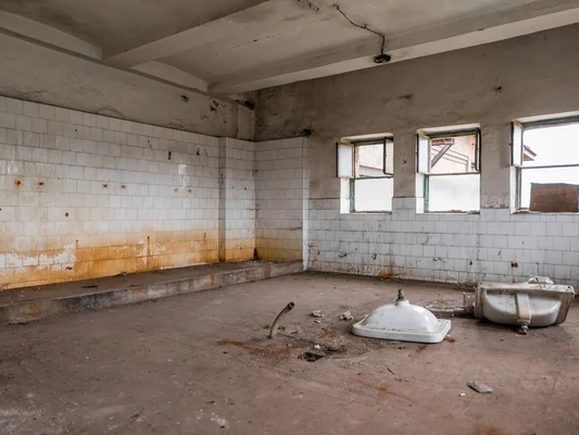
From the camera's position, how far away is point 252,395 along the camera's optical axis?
245 centimetres

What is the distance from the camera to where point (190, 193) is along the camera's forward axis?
22.5ft

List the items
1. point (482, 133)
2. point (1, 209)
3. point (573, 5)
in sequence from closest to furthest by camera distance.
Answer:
1. point (573, 5)
2. point (1, 209)
3. point (482, 133)

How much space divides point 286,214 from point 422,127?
271cm

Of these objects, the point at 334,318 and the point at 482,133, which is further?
the point at 482,133

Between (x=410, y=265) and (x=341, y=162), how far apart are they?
80.1 inches

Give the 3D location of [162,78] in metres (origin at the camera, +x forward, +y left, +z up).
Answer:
(6.42, 1.91, 2.08)

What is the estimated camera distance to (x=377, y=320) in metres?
3.57

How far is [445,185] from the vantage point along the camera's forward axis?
621 centimetres

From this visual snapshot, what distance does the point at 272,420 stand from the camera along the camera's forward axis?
216 centimetres

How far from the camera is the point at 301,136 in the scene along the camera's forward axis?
7341 millimetres

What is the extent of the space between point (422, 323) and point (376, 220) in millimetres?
3341

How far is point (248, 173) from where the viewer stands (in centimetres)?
773

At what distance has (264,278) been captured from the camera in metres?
6.63

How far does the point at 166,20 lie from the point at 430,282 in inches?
190

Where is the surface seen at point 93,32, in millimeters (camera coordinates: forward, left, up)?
(5182, 2357, 2236)

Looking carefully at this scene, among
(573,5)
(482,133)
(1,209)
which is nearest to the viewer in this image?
(573,5)

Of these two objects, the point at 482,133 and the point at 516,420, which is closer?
the point at 516,420

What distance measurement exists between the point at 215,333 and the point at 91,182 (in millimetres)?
3073

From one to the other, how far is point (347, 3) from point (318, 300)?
3.26 metres

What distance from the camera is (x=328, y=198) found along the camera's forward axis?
23.5 feet

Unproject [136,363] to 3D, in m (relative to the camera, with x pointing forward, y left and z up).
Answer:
(2.97, 1.06, -1.02)

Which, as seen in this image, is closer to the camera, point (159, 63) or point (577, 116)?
point (577, 116)
